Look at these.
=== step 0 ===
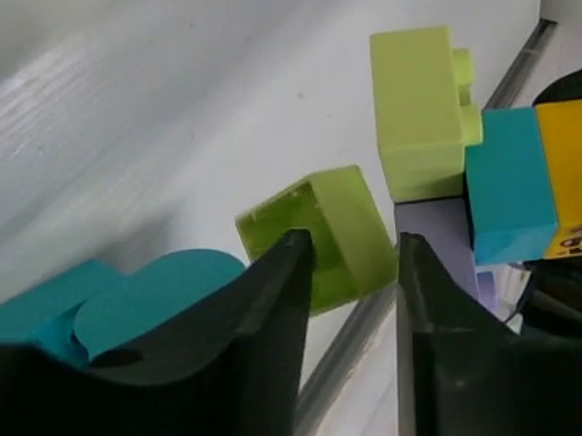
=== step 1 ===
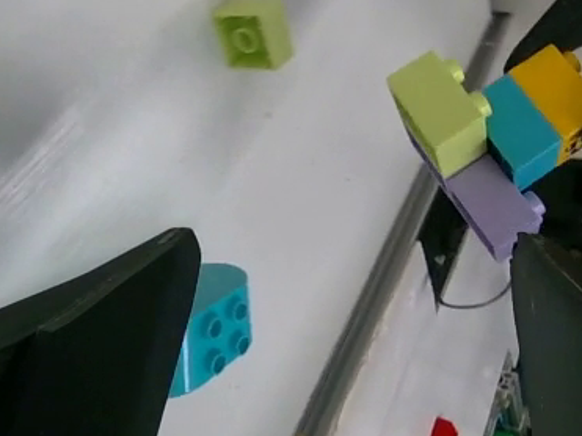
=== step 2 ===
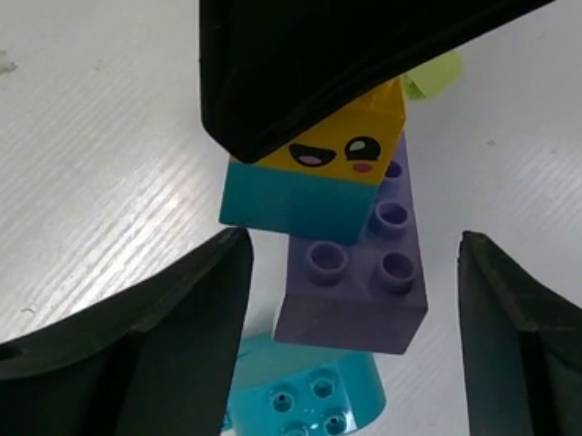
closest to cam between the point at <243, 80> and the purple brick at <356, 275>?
The point at <243, 80>
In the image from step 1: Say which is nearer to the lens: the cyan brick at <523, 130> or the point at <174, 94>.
The cyan brick at <523, 130>
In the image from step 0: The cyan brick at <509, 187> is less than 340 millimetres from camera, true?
Yep
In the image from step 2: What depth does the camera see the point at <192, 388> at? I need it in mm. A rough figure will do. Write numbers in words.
One hundred twelve millimetres
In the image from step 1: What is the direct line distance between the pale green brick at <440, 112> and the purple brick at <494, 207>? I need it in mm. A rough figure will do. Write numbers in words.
Forty-two millimetres
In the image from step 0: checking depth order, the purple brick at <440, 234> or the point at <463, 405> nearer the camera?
The point at <463, 405>
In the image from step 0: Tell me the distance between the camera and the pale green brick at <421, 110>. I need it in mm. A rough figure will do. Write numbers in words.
One hundred thirty-five millimetres
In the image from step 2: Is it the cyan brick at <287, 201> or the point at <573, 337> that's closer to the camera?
The point at <573, 337>
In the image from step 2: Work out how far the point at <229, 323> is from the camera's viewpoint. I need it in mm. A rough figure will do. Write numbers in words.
One hundred thirty-six millimetres
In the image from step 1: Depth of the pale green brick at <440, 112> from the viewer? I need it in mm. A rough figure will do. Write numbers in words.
One hundred ninety-six millimetres
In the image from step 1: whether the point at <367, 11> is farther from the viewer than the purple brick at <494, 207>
Yep
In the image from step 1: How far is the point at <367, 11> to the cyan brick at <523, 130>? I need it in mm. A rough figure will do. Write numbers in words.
Two hundred seventy-seven millimetres
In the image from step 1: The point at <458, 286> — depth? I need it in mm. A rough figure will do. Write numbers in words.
Seven hundred fifteen millimetres
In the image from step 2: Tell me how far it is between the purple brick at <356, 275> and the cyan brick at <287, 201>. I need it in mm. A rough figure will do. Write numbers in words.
Twenty-two millimetres
